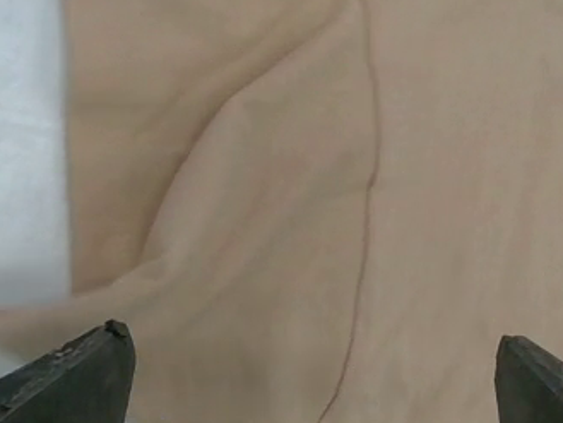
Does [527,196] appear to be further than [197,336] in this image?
Yes

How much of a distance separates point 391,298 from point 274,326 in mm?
49

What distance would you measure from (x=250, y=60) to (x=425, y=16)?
0.248 feet

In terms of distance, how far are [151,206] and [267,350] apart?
67 mm

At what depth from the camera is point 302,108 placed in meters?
0.276

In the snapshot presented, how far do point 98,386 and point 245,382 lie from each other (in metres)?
0.141

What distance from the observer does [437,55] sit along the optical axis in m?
0.296

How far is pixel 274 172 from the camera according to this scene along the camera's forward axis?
272 millimetres

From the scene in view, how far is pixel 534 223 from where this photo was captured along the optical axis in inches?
12.36

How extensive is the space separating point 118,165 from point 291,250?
0.069 m

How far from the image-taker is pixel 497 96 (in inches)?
12.08

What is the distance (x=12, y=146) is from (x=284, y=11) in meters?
0.105

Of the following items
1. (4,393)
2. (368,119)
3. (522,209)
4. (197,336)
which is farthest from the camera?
(522,209)

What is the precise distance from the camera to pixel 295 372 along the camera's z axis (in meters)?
0.275

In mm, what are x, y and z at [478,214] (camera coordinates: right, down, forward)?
(82, 2, 304)

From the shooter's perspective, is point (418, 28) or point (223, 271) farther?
point (418, 28)

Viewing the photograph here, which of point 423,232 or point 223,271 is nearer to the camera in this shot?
point 223,271

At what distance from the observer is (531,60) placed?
0.313m

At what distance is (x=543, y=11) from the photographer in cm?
31.5

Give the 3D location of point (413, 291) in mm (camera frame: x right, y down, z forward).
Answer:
(53, 32, 293)

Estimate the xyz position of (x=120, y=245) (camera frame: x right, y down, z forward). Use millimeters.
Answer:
(-53, 12, 253)

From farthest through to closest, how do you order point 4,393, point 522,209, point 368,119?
1. point 522,209
2. point 368,119
3. point 4,393

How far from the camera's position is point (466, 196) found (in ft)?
0.988
